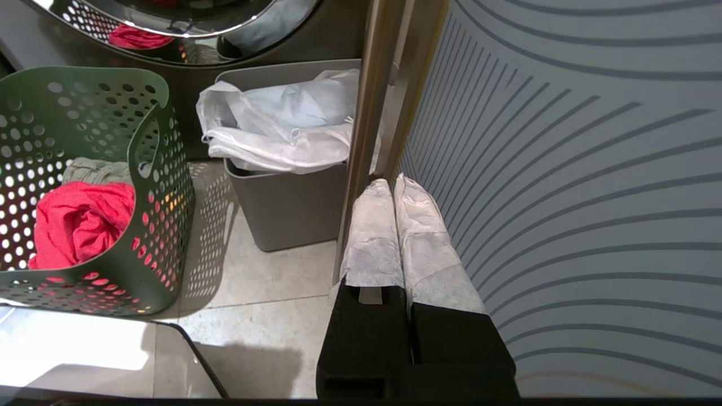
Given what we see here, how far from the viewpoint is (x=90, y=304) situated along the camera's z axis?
0.563 m

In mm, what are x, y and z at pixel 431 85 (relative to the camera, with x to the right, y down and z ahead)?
(71, -118, 368)

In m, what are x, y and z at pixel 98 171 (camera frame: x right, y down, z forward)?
(-0.518, -0.061, 0.714)

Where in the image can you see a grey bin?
(282, 214)

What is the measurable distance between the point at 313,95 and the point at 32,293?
495 millimetres

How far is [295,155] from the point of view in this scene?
1.728 feet

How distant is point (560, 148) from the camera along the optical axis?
0.216m

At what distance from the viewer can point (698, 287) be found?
0.498 ft

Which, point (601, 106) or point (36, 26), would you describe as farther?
point (36, 26)

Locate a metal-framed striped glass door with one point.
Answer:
(564, 170)

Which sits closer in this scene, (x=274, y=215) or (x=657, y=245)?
(x=657, y=245)

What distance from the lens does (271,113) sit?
595mm

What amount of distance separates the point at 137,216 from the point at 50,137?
0.343 metres

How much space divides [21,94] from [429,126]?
691mm

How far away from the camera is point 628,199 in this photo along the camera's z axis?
179mm

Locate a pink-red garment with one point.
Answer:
(79, 220)

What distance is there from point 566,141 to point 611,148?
1.13 inches

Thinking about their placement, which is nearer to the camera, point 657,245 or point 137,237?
point 657,245

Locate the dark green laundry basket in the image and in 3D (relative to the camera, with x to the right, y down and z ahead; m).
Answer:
(153, 170), at (-0.324, -0.050, 0.564)

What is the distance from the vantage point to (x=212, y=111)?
59.3 centimetres

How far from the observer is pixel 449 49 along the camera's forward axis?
319mm
